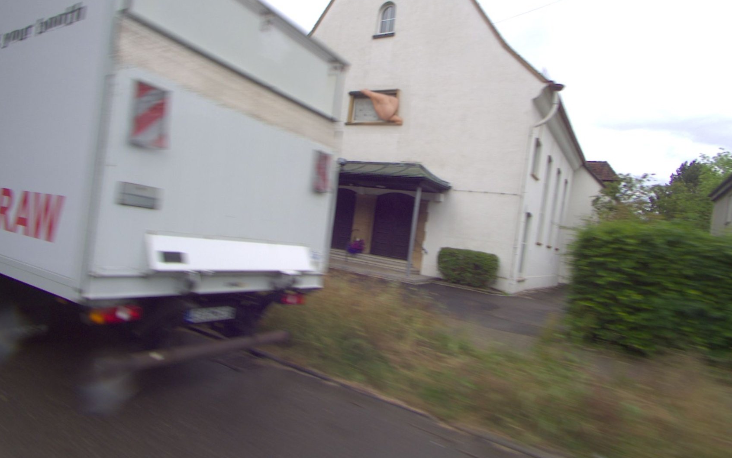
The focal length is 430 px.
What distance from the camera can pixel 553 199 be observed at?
19.4 m

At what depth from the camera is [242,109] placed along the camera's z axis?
363 centimetres

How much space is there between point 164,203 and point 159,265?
44cm

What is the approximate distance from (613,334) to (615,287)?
752 mm

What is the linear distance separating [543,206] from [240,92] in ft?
54.8

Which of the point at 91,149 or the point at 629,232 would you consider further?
the point at 629,232

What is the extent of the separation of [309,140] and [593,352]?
560cm

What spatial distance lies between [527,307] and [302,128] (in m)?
8.74

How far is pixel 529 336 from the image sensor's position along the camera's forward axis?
297 inches

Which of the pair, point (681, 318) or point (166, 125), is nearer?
point (166, 125)

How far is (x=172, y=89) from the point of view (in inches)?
122

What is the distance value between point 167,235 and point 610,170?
99.6 ft

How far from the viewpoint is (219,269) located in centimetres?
345

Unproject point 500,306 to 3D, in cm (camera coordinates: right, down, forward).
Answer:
(333, 186, 1061)

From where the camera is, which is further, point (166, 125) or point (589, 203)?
point (589, 203)

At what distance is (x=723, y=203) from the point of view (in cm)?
2077

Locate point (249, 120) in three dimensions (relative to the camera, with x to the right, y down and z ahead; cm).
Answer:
(-103, -92, 377)

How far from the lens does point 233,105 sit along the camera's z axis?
3.56m

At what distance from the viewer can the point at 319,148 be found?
461 cm

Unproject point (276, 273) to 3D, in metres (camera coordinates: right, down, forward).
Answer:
(-0.87, 0.42, 4.12)

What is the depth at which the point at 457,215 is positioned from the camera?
47.8 ft

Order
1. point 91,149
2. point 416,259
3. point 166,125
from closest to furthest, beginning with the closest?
1. point 91,149
2. point 166,125
3. point 416,259

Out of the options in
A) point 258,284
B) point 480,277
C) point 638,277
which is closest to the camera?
point 258,284
